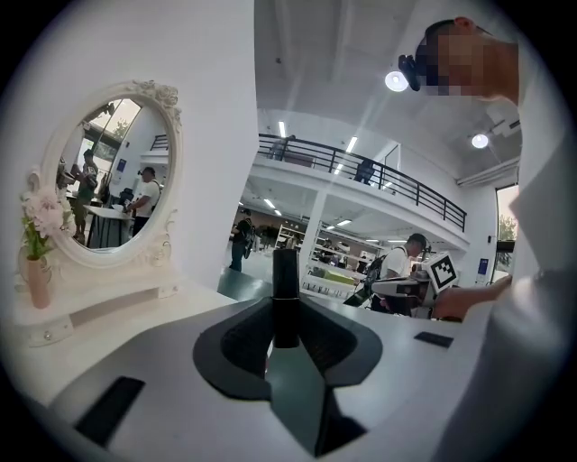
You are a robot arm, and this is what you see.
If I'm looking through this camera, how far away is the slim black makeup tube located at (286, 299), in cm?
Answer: 10.0 cm
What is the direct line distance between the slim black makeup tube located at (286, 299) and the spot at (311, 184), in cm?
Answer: 313.5 cm
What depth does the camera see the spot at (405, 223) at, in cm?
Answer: 294.8 cm
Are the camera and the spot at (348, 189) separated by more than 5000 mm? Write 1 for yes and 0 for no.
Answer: 0
